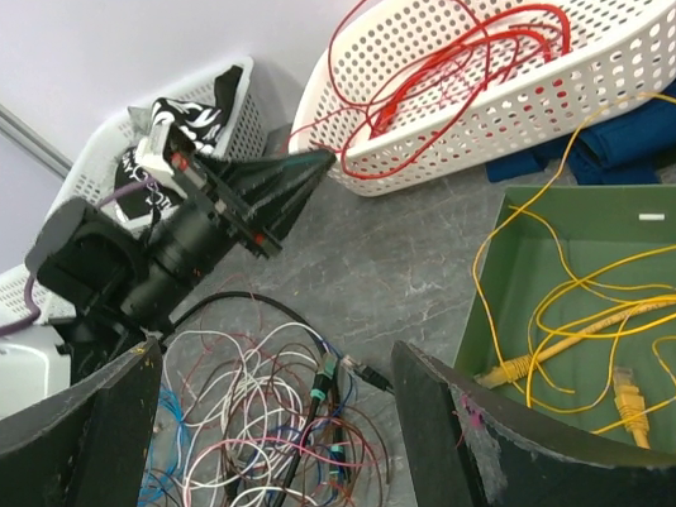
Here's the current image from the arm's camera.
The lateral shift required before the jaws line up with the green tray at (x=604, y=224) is 24 cm to the right.
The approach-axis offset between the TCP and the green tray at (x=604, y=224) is 18 cm.
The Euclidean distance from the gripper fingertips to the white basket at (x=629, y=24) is 32 cm.
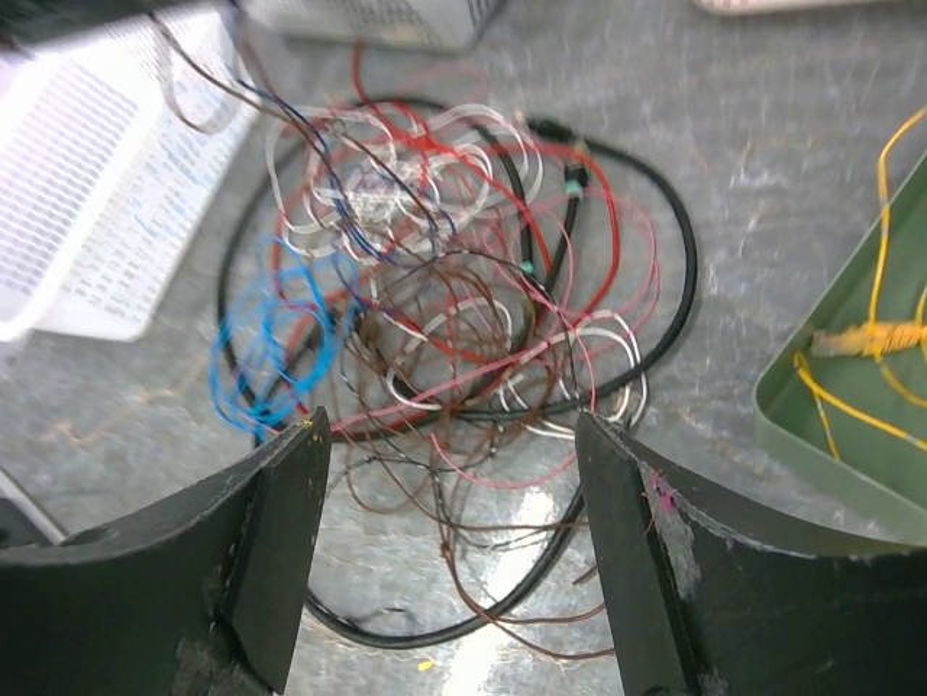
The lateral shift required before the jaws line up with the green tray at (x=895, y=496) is 16 cm to the right.
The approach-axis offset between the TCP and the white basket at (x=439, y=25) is 40 cm.
